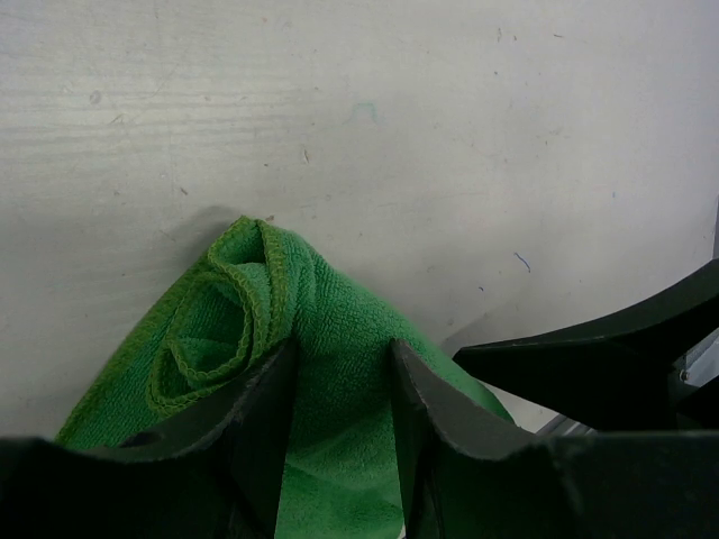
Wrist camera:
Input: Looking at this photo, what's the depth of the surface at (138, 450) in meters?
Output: 0.063 meters.
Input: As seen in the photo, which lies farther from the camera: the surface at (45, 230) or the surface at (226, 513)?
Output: The surface at (45, 230).
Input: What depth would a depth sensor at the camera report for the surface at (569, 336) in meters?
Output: 0.194 meters.
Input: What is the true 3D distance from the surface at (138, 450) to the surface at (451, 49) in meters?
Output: 0.216 meters.
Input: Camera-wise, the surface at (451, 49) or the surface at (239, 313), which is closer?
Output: The surface at (239, 313).
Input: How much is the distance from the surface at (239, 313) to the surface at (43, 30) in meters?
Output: 0.095 meters.
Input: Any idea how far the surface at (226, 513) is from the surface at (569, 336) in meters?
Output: 0.168 meters.
